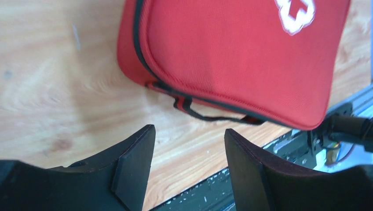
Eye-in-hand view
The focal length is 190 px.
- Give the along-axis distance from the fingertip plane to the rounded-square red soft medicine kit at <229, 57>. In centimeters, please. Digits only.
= 4.0
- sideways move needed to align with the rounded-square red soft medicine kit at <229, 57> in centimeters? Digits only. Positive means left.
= -2.9
